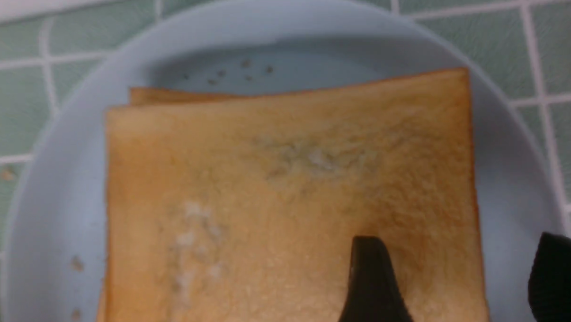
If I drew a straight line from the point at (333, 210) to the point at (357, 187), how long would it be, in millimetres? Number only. 10
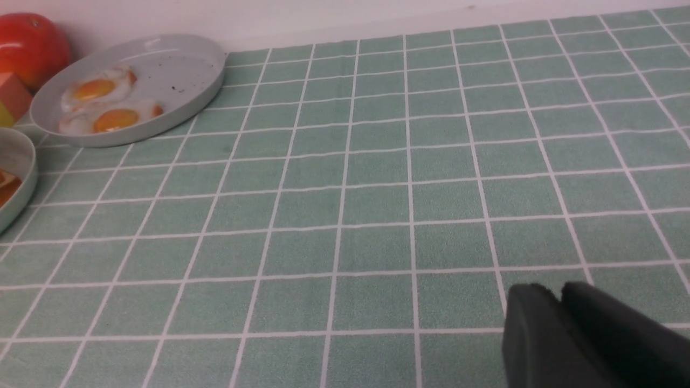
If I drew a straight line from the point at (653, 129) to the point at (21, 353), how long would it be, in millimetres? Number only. 441
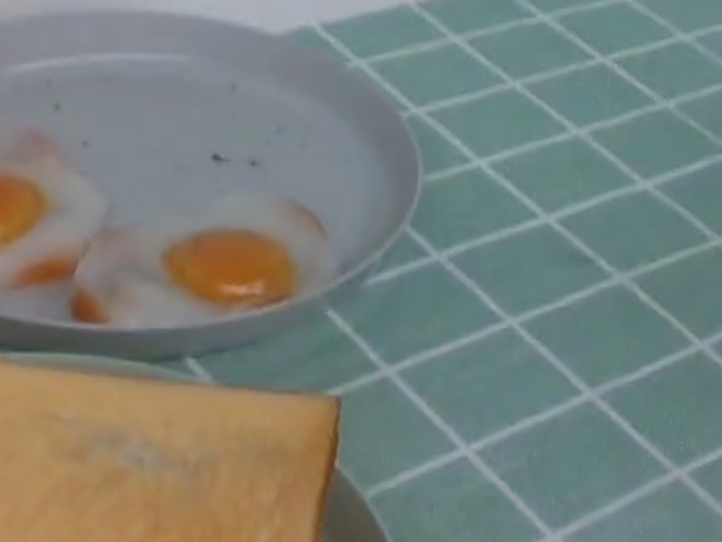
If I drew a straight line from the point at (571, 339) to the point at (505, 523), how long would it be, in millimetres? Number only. 90
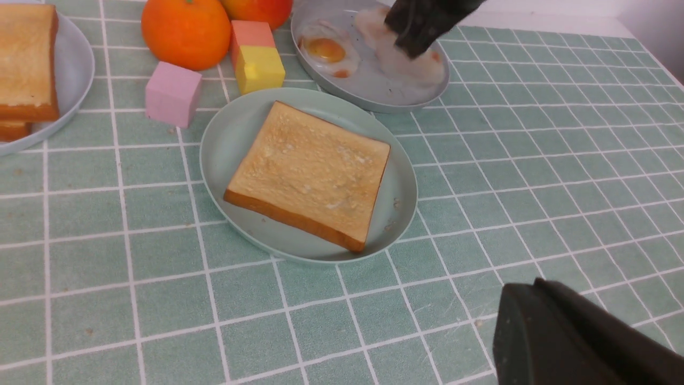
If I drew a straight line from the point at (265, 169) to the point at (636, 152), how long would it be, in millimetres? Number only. 499
